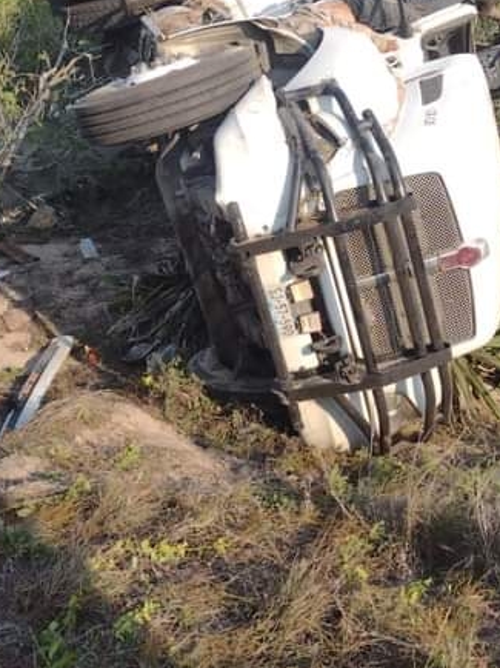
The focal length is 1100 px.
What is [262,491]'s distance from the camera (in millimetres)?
4989

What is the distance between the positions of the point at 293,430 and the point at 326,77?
186cm

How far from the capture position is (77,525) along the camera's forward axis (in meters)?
4.50

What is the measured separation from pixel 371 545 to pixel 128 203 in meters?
6.42

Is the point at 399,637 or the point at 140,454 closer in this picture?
the point at 399,637

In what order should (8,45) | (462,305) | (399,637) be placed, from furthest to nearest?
(8,45) > (462,305) > (399,637)

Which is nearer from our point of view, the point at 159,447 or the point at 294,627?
the point at 294,627

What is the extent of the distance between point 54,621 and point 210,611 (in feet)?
1.76

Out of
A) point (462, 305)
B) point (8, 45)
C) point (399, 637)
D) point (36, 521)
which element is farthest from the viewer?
point (8, 45)

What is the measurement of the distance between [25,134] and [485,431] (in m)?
5.69

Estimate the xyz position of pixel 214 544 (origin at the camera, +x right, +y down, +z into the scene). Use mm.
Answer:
(-137, 831, 4422)

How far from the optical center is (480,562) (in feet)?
13.8

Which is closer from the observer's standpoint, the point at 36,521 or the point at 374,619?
the point at 374,619

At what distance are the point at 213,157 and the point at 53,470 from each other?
173 centimetres

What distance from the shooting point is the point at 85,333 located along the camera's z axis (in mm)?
7514

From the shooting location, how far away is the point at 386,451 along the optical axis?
5523mm

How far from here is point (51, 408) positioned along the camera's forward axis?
6.01m

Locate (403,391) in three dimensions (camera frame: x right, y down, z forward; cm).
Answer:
(78, 29, 550)

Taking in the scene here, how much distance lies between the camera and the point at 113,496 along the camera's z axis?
183 inches

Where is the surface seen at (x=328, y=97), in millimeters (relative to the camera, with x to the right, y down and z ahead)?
(387, -1165, 5337)

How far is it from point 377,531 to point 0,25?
10933 mm

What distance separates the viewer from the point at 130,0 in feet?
22.9

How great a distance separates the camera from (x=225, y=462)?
5.59 metres
